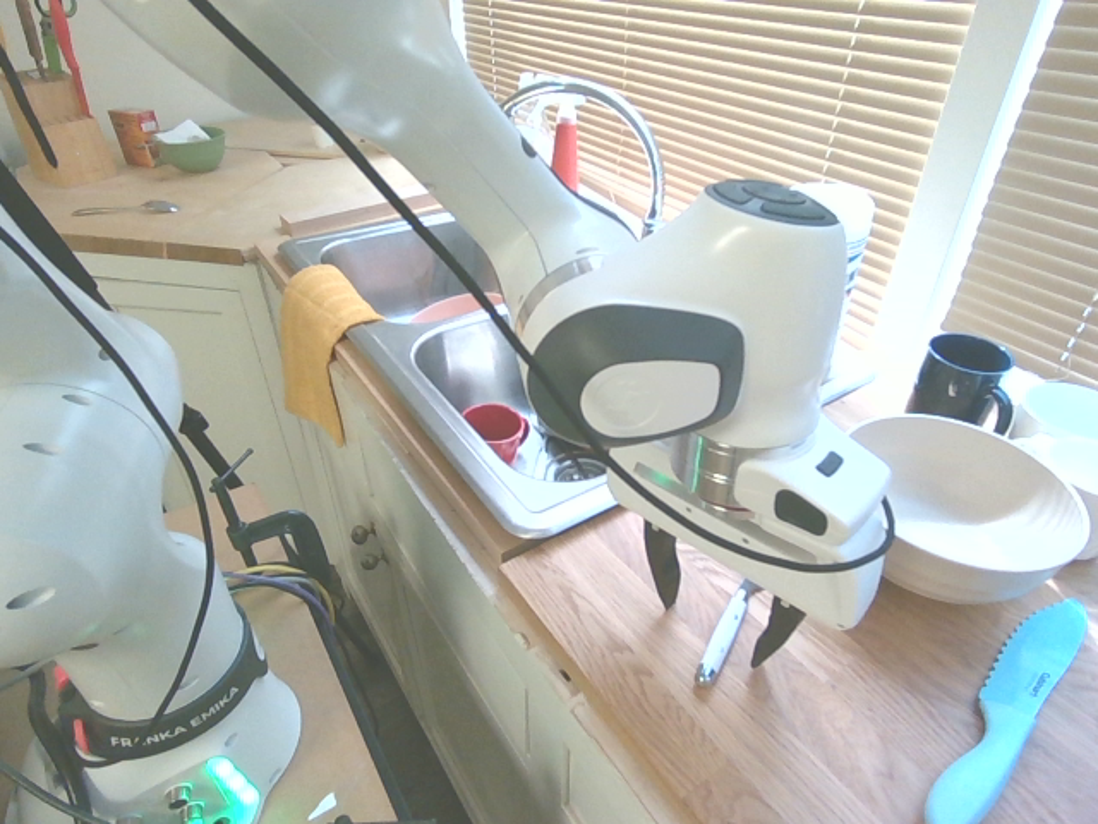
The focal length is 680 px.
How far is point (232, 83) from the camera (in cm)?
24.9
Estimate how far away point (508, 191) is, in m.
0.392
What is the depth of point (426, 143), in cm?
36.1
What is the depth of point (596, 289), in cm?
33.1
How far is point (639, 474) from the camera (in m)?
0.492
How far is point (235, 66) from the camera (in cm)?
24.0
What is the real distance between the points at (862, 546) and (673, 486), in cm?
12.9
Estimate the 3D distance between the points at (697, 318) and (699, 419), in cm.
5.3
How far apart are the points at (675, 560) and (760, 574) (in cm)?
9.5
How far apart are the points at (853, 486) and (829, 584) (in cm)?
6.6
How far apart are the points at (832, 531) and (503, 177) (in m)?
0.268
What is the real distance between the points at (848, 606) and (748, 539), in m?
0.069
